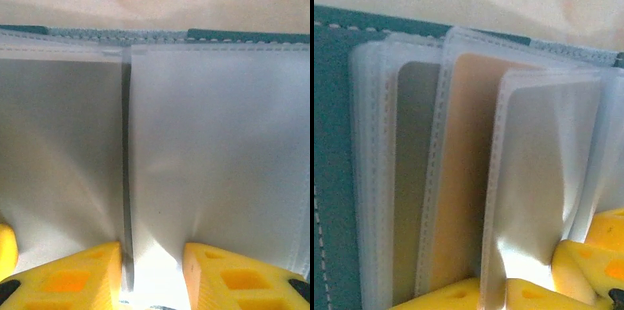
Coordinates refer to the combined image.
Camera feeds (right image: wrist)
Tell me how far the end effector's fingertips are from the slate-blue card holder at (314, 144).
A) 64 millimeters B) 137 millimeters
A) 64 millimeters
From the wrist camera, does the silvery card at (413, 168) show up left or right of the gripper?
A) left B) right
A) left
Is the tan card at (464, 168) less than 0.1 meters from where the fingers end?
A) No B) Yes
B) Yes
